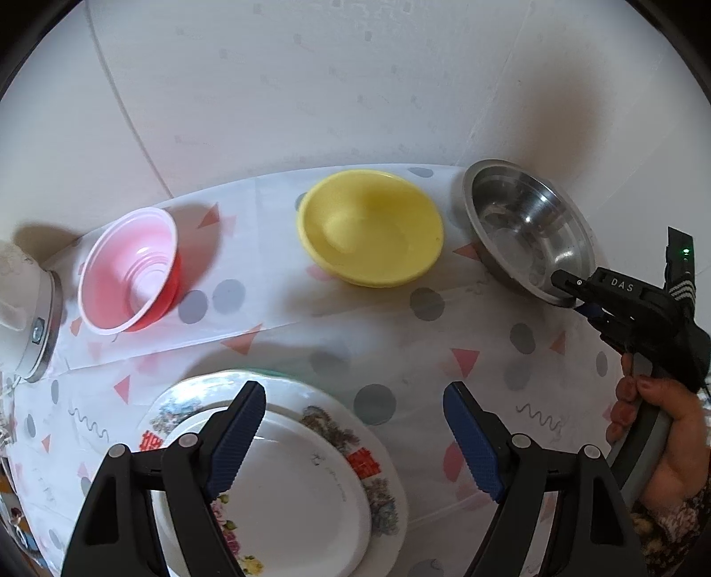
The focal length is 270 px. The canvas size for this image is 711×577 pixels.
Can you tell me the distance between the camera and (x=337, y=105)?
21.4cm

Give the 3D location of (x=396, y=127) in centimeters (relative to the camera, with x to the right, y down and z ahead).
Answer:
(5.0, -20.7, 25.6)

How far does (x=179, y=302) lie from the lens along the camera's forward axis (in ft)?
0.67

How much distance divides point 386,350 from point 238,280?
0.447 ft

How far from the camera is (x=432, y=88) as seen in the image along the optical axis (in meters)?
0.21

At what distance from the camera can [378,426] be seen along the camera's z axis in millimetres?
186

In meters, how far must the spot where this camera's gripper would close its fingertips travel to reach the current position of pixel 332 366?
0.07

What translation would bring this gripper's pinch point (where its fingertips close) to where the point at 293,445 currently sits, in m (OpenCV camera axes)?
(-0.039, 0.055, 0.028)

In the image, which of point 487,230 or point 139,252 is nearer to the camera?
point 139,252

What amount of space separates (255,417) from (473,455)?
0.270ft

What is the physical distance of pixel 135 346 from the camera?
184mm

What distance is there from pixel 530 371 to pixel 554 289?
89 mm

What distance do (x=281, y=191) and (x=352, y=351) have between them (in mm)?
178

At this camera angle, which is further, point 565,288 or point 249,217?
point 249,217

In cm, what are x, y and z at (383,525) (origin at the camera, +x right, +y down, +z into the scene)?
(2.0, 14.1, 13.5)

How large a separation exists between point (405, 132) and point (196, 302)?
0.939 ft

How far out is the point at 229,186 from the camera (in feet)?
0.83

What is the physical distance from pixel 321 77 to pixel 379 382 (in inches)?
10.65

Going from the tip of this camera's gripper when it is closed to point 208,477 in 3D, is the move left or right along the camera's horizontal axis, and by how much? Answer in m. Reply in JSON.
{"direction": "left", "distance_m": 0.039}

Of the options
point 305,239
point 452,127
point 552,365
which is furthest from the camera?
point 452,127

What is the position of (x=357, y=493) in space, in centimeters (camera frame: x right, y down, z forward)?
(0.3, 11.6, 14.2)

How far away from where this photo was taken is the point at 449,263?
0.24m

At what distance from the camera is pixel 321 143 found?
0.26 m

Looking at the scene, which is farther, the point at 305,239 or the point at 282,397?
the point at 305,239

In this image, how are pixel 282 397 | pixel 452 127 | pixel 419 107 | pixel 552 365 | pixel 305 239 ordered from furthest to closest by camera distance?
1. pixel 452 127
2. pixel 419 107
3. pixel 552 365
4. pixel 305 239
5. pixel 282 397

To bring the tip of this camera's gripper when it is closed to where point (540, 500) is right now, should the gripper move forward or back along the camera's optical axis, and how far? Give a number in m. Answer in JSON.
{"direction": "back", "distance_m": 0.088}

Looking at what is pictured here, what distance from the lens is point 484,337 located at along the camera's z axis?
0.22 metres
